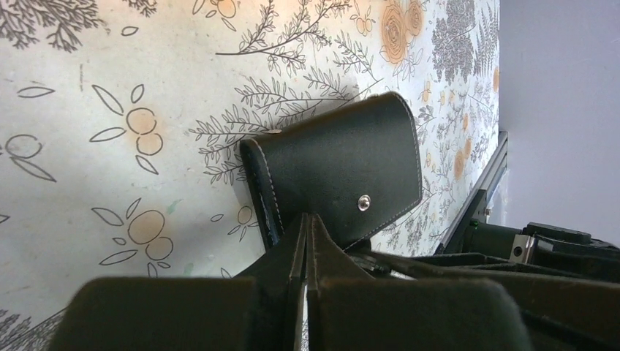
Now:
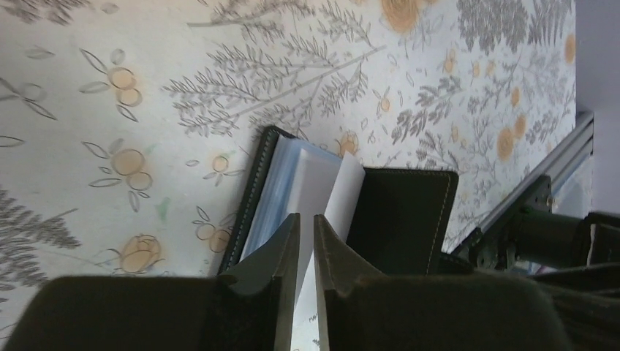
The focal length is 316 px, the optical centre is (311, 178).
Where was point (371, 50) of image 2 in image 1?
[373, 82]
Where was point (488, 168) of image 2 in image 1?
[448, 188]
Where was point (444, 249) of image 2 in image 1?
hidden
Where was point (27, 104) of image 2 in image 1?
[17, 164]
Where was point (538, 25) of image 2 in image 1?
[479, 59]
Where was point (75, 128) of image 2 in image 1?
[82, 190]
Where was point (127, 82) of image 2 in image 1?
[148, 126]
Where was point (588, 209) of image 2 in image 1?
[503, 214]
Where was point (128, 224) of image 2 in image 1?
hidden
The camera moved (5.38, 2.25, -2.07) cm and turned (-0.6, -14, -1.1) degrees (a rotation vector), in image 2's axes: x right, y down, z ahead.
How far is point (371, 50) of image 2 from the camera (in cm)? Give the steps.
Match in image 1: (373, 82)
Lens distortion: small
Corrected for the turn = (373, 82) rotated by (0.6, 14, 1.1) degrees = (462, 72)
Disparity in x = 462 - 371 = 91 px
Pixels from centre = 462 - 311 = 151 px
Depth = (focal length * move right - pixels from centre * move ahead) / disparity = (316 * 5.38 - 151 * (-2.07)) / 91 = (1700.08 - (-312.57)) / 91 = 2012.65 / 91 = 22.1 cm
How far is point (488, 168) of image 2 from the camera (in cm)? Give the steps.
Match in image 1: (448, 188)
Lens distortion: small
Corrected for the turn = (448, 188) rotated by (0.6, 14, 1.1) degrees = (553, 190)
Disparity in x = 553 - 488 = 65 px
Pixels from centre = 553 - 311 = 242 px
Depth = (focal length * move right - pixels from centre * move ahead) / disparity = (316 * 5.38 - 242 * (-2.07)) / 65 = (1700.08 - (-500.94)) / 65 = 2201.02 / 65 = 33.9 cm
